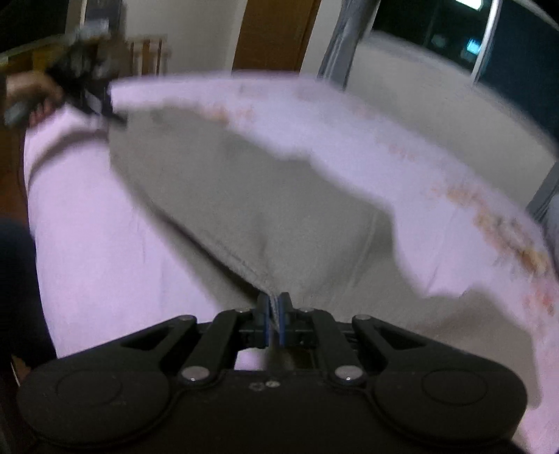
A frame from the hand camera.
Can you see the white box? nope
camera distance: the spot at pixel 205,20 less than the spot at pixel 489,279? nope
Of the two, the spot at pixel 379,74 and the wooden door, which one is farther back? the wooden door
